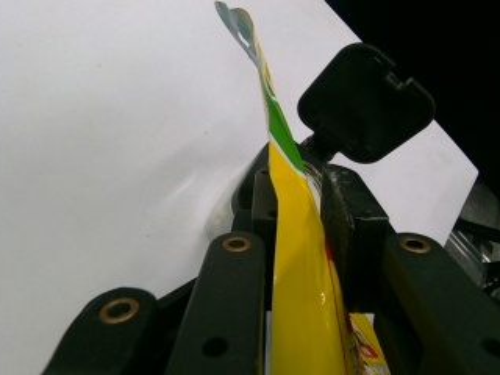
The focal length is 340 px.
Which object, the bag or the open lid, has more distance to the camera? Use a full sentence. As for the bag and the open lid, the farther away is the open lid.
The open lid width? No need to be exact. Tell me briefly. The true width of the open lid is 73 mm.
